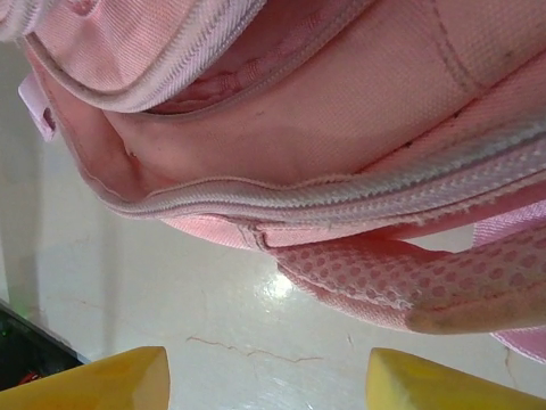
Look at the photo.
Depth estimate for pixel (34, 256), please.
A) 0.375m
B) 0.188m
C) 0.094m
A)
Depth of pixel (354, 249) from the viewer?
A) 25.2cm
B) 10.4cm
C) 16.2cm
B)
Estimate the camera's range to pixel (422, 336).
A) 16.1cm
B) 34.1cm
A)
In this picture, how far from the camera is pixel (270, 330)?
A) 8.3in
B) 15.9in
A)
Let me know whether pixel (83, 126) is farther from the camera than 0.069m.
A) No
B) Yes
B)
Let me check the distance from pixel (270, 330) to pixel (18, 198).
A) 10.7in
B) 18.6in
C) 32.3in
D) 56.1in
A)
